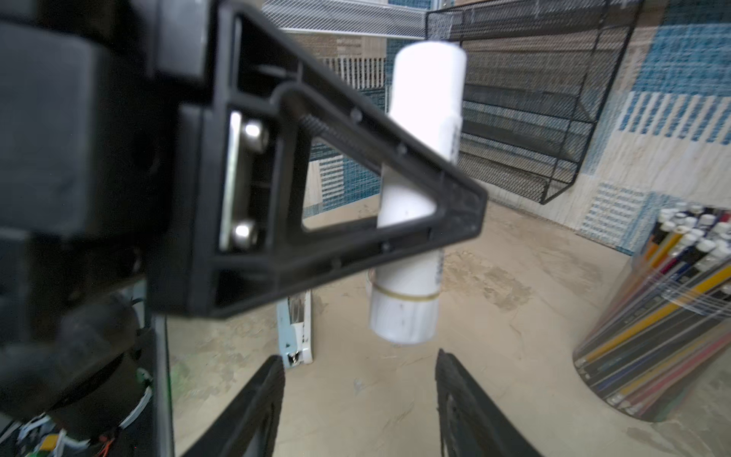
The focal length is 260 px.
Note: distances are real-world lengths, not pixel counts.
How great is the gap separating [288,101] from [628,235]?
68.5 centimetres

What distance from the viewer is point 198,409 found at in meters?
0.274

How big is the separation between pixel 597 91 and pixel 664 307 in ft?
1.320

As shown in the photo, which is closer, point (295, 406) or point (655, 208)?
point (295, 406)

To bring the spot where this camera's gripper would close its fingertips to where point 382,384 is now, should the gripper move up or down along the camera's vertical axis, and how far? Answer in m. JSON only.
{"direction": "down", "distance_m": 0.118}

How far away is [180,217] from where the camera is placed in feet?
0.180

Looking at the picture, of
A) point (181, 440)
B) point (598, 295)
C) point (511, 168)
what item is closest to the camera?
point (181, 440)

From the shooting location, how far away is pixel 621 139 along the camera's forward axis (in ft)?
1.539

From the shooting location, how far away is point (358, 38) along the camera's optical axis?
0.582m

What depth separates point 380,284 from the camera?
0.291 ft

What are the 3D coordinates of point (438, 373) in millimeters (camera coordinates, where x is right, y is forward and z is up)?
(28, 93, -50)

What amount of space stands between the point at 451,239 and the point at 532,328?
359mm

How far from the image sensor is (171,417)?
269 mm

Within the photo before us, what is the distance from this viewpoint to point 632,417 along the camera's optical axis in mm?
259

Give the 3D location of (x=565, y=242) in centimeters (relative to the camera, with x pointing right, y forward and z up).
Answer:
(40.3, 50.8, -3.1)

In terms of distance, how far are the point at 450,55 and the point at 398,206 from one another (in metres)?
0.047

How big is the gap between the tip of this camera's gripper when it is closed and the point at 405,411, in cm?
22.3

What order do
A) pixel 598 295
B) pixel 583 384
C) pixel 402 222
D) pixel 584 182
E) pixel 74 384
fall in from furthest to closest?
pixel 584 182 → pixel 598 295 → pixel 583 384 → pixel 74 384 → pixel 402 222

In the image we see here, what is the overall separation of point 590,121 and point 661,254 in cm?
36.4

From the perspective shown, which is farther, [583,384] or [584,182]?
[584,182]

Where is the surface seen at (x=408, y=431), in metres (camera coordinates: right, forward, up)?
(0.046, 0.254, -0.190)

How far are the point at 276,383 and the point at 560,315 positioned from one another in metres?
0.421

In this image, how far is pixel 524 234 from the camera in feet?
1.753

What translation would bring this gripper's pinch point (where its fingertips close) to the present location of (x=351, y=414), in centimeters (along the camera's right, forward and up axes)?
(-1.0, 17.3, -13.3)

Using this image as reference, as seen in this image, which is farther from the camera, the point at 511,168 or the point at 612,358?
the point at 511,168

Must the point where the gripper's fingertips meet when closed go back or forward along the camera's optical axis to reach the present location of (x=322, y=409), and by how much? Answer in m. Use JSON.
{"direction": "forward", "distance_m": 0.177}

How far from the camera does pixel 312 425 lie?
0.260 metres
